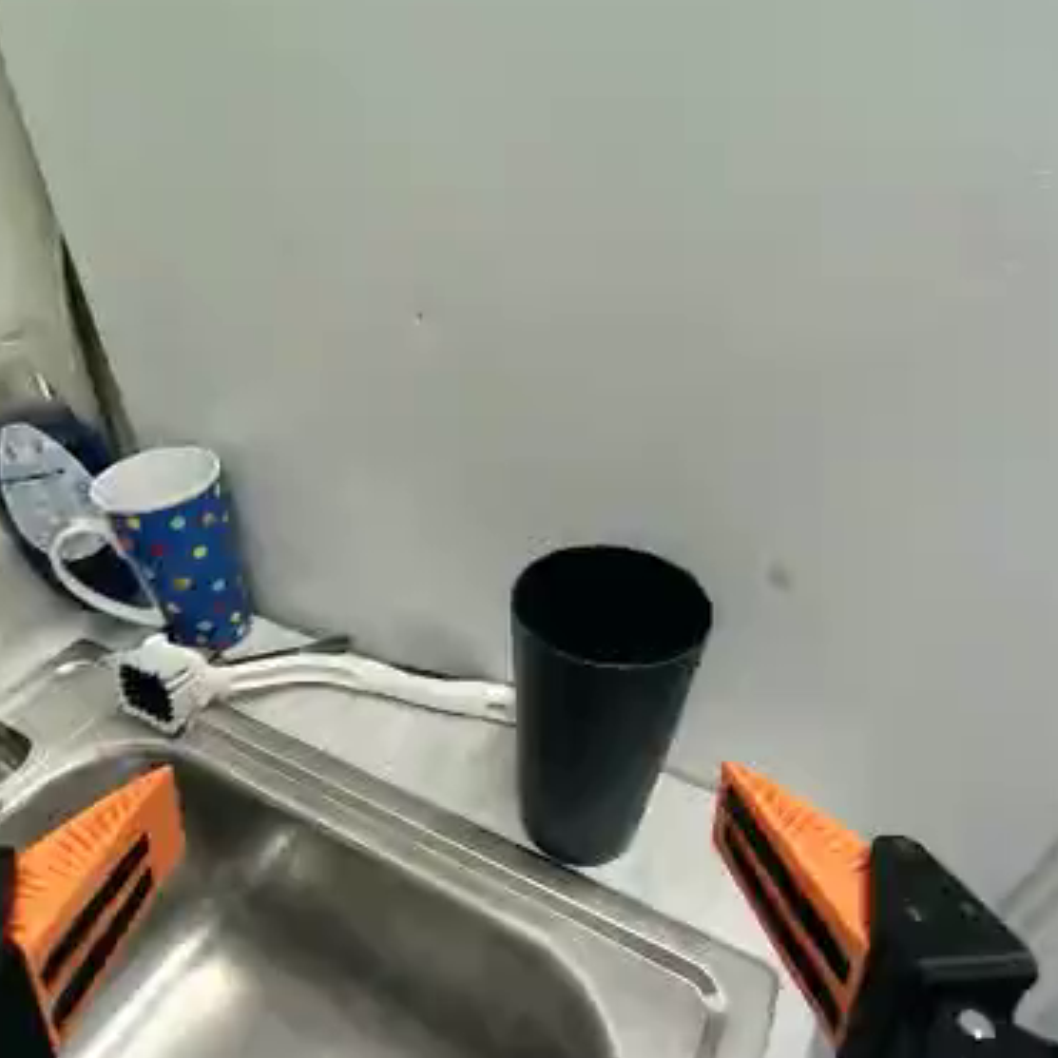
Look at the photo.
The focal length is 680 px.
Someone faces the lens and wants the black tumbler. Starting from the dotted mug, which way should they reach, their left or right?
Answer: Left.
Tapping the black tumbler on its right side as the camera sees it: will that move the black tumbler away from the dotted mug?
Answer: No.
